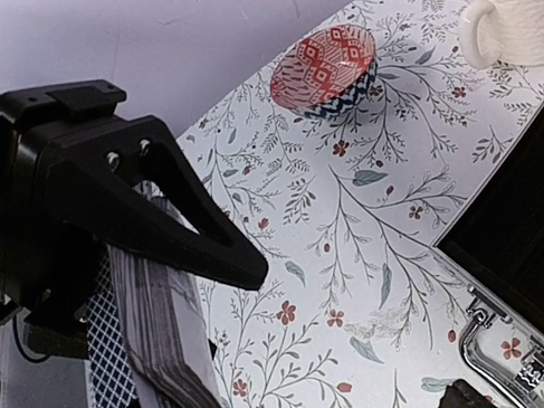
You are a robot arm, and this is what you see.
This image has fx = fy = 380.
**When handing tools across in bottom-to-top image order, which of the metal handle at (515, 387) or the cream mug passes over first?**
the metal handle

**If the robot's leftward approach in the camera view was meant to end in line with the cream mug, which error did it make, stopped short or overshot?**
overshot

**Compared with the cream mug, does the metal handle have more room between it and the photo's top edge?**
yes

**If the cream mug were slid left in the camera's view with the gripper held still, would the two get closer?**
yes

